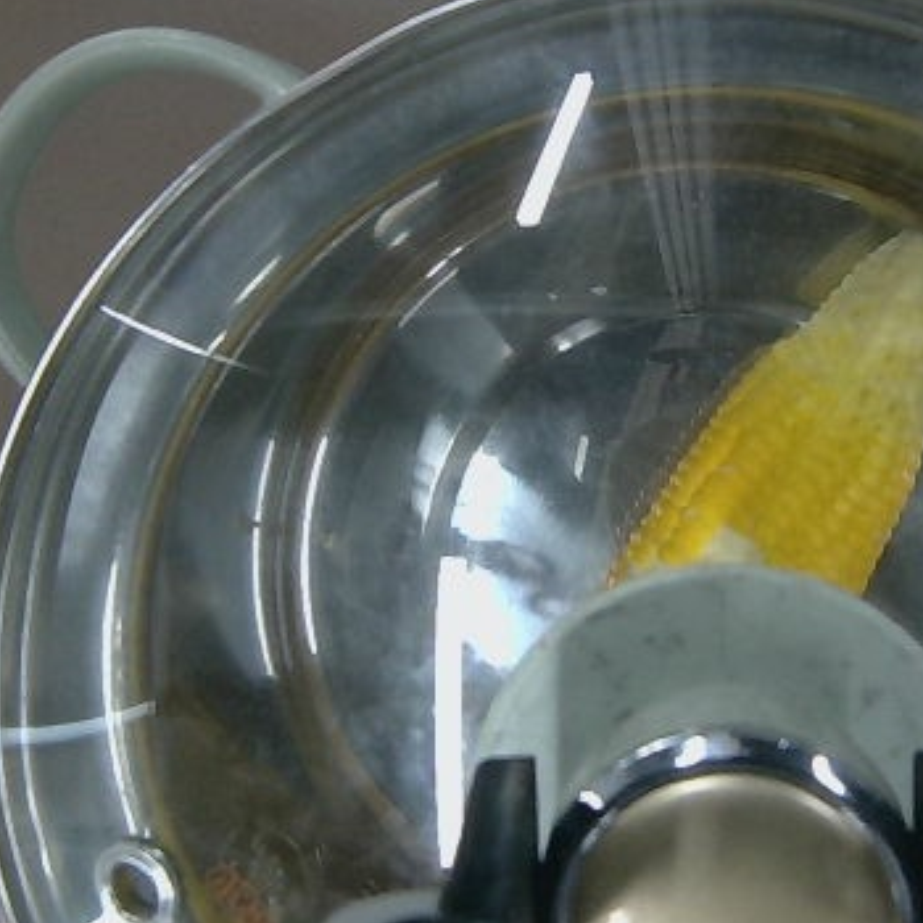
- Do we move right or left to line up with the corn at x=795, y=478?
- To reach the corn at x=795, y=478, the hand has to go right.
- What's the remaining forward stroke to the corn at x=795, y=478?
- The along-axis distance from the fingertips to the corn at x=795, y=478 works out to 7.8 centimetres.
